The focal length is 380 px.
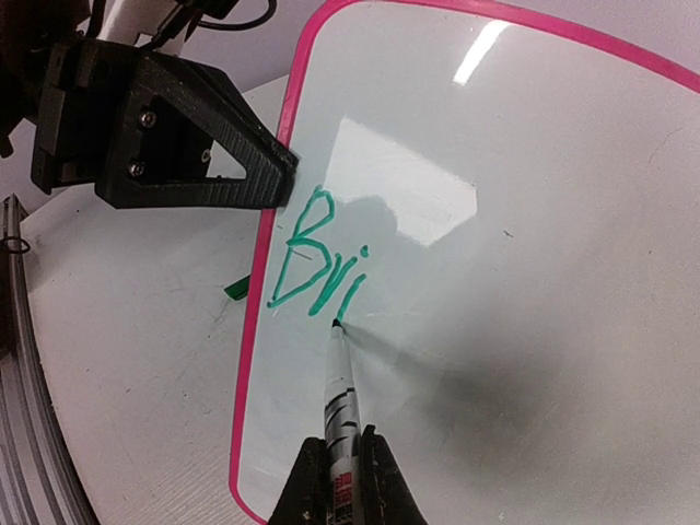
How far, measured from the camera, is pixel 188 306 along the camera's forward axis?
0.33 m

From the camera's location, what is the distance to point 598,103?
84 mm

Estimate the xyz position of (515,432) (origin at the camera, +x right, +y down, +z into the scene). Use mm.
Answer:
(63, 61, 117)

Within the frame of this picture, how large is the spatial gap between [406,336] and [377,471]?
59 mm

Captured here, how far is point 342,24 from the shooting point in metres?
0.11

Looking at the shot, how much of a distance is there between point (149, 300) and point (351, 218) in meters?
0.29

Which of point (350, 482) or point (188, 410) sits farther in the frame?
point (188, 410)

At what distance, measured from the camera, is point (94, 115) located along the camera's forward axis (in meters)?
0.12

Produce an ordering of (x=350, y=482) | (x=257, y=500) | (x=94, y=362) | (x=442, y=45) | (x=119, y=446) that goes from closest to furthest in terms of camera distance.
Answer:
(x=350, y=482) → (x=442, y=45) → (x=257, y=500) → (x=119, y=446) → (x=94, y=362)

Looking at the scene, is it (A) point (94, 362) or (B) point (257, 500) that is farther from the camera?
(A) point (94, 362)

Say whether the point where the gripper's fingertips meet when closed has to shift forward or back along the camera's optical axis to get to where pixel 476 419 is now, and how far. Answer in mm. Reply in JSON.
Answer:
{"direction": "forward", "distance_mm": 29}

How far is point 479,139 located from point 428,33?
0.04 meters

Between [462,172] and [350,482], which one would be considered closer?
[350,482]

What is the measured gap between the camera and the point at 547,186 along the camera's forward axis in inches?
3.82

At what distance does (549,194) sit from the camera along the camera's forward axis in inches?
3.83

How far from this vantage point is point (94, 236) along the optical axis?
1.300 feet

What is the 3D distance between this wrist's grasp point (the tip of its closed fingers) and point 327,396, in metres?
0.02

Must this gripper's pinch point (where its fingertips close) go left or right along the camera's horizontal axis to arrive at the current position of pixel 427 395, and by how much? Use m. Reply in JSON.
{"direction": "right", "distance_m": 0.029}

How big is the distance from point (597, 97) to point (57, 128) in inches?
7.25

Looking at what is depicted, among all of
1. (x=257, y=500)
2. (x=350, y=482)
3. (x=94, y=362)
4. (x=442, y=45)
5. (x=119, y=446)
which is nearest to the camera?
(x=350, y=482)

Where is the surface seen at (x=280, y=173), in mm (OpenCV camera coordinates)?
(-21, -31, 127)

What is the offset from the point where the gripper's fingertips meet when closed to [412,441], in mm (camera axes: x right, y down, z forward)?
(26, 19, 42)

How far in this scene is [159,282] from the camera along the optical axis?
0.35 meters

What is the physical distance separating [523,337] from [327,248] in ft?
0.24

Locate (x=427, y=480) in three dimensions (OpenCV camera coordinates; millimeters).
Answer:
(36, 91, 138)

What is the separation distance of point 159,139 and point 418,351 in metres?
0.13

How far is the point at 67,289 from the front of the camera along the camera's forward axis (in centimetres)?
34.9
